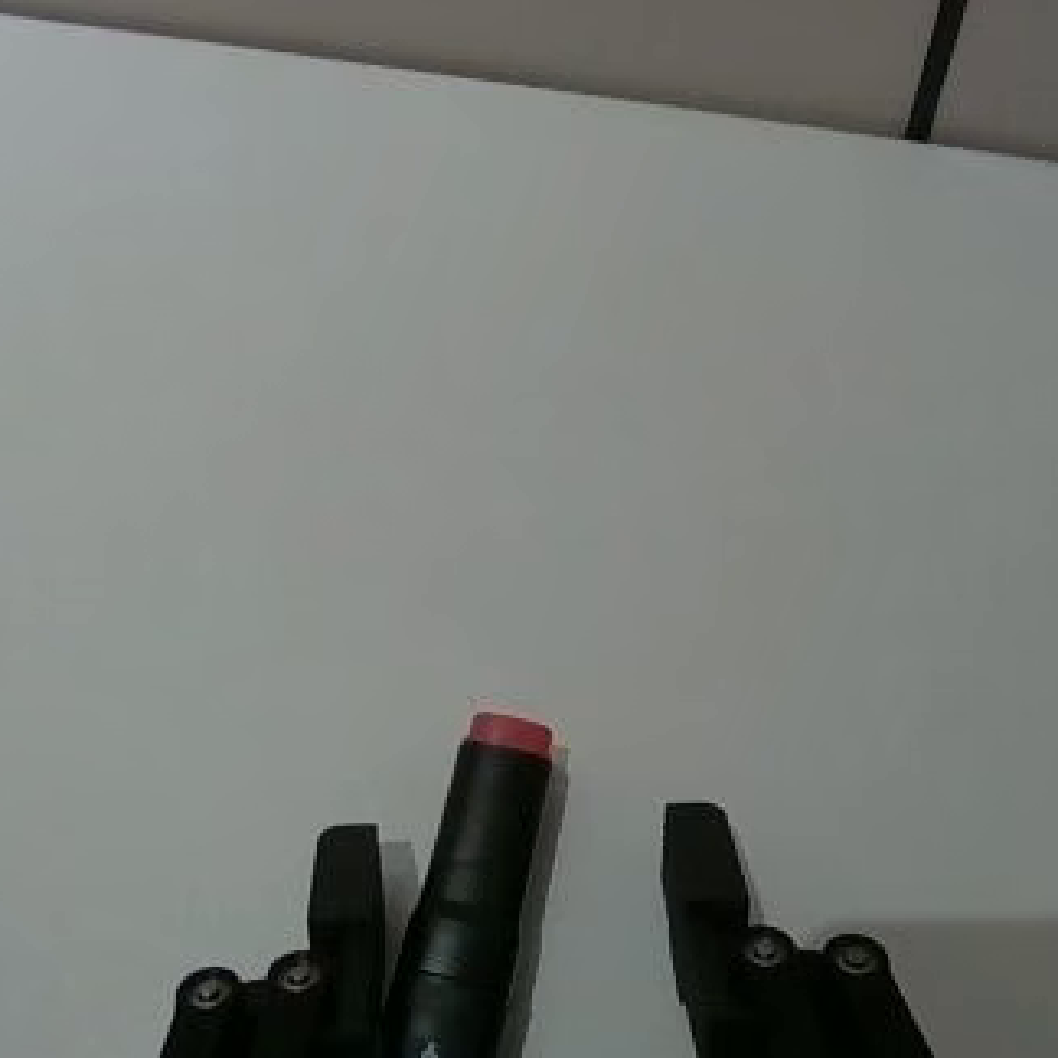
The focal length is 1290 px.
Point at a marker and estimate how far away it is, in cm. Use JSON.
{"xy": [445, 1007], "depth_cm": 16.0}
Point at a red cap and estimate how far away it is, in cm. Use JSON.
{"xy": [497, 729], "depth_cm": 18.3}
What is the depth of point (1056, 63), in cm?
23.4
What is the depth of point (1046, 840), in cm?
18.3
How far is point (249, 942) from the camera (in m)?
0.18
